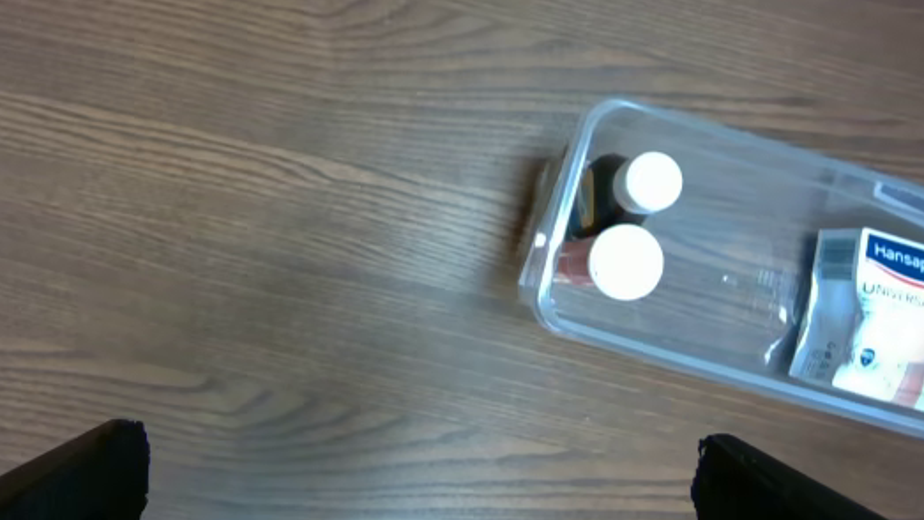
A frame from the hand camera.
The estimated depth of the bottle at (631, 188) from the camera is 0.289 m.
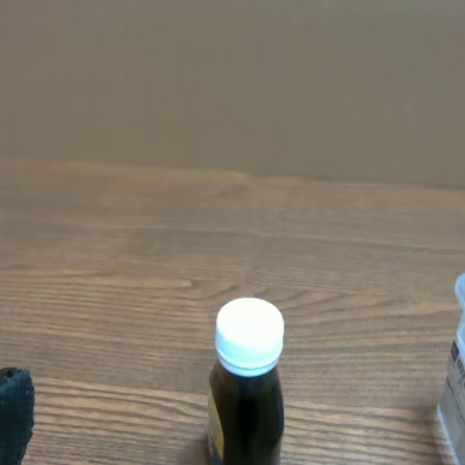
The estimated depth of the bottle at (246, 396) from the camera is 0.195 m.
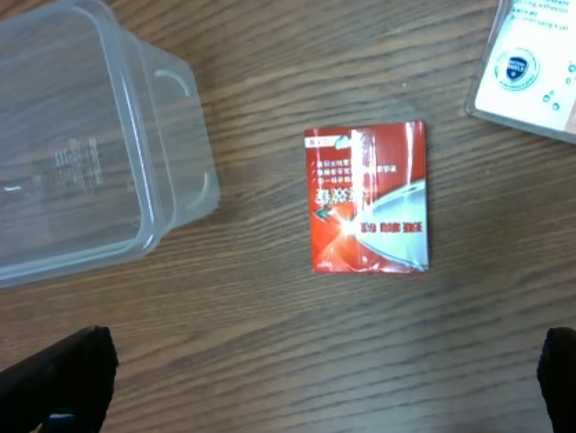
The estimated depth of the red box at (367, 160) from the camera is 0.258 m.
